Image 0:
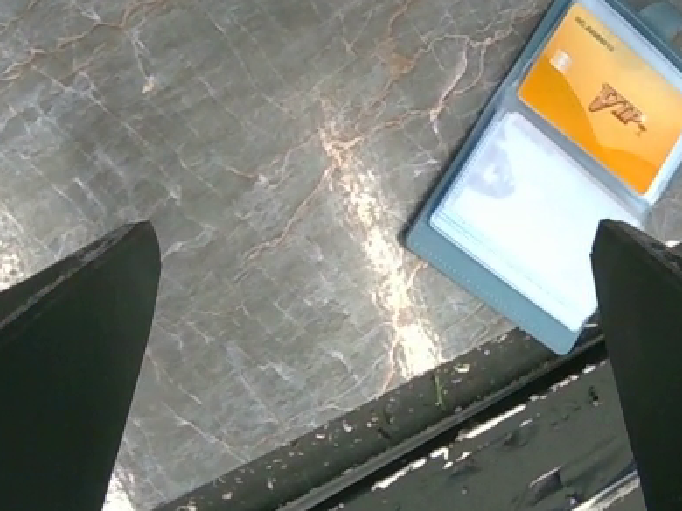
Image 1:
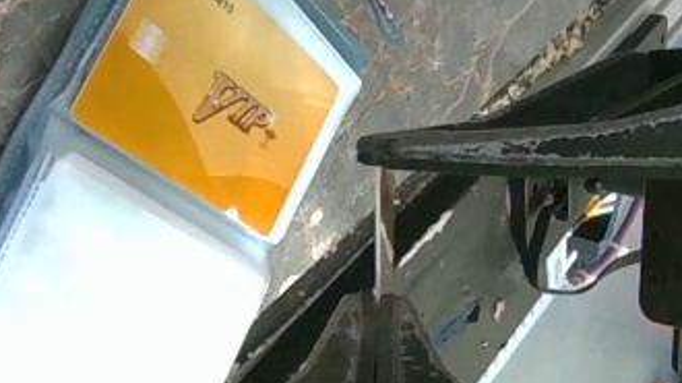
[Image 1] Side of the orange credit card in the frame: left.
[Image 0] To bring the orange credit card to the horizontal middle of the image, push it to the left.
